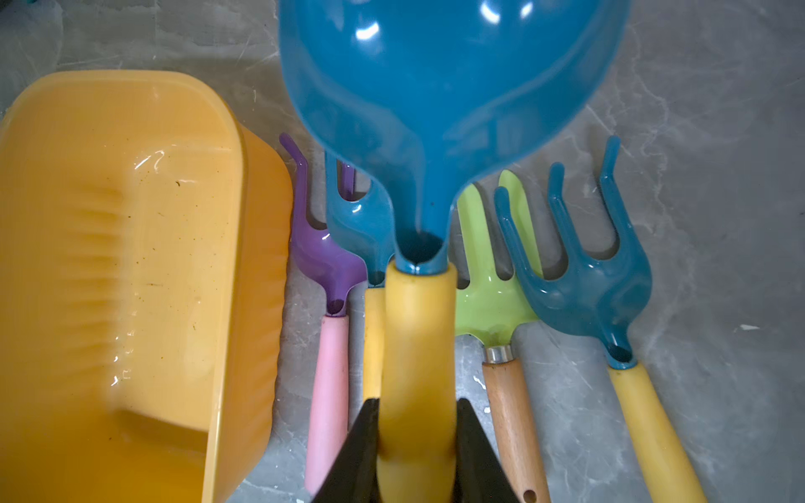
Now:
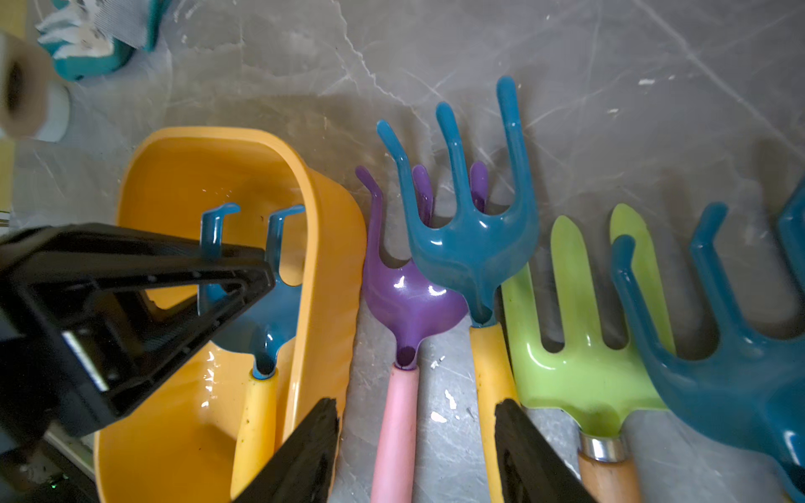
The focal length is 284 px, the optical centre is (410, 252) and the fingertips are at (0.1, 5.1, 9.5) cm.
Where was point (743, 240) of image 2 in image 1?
[583, 194]
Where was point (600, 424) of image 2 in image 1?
[497, 340]
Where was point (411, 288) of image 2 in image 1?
[338, 247]
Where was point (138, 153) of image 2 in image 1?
[20, 101]
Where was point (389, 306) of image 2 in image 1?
[319, 263]
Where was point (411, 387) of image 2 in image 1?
[342, 333]
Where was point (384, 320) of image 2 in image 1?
[315, 277]
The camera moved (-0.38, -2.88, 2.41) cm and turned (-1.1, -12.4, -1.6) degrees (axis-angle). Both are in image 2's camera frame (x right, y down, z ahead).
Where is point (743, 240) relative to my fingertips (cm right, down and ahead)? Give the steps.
In image 1: (583, 194)
Lens distortion: small
With the camera's turn undone = (583, 194) rotated by (1.1, 12.4, 1.6) degrees = (685, 184)
Parallax in x = 685 - 743 = -58 px
Pixels from centre = 685 - 410 = 275 px
Depth = (focal length · move right - pixels from centre · move ahead) / parallax = (284 · (-0.38) - 275 · 2.41) / (-58) = (-107.92 - 662.75) / (-58) = -770.67 / (-58) = 13.3 cm
Right of the camera = (x - centre x) · depth / focal length = (743 - 410) · 13.3 / 284 = 15.6 cm
Down from the camera = (y - centre y) · depth / focal length = (240 - 252) · 13.3 / 284 = -0.6 cm
From the fingertips = (right, down, depth) - fingertips = (15.6, -0.6, 13.3) - (0.1, 5.1, 9.5) = (15.5, -5.7, 3.8) cm
Would closing now pinch that exact spot? no
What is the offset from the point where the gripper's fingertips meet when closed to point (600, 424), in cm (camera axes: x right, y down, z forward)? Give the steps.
In image 1: (497, 340)
Lens distortion: small
With the camera's turn undone = (497, 340) rotated by (1.1, 12.4, 1.6) degrees = (567, 346)
Parallax in y = 346 - 424 = -78 px
Pixels from centre = 346 - 252 = 94 px
Depth = (focal length · move down - pixels from centre · move ahead) / parallax = (284 · (-2.88) - 94 · 2.41) / (-78) = (-817.92 - 226.54) / (-78) = -1044.46 / (-78) = 13.4 cm
Right of the camera ≈ 9.0 cm
Down from the camera ≈ 7.6 cm
From the fingertips = (right, down, depth) - fingertips = (9.0, 7.6, 13.4) - (0.1, 5.1, 9.5) = (8.9, 2.5, 3.9) cm
Would closing now pinch that exact spot? no
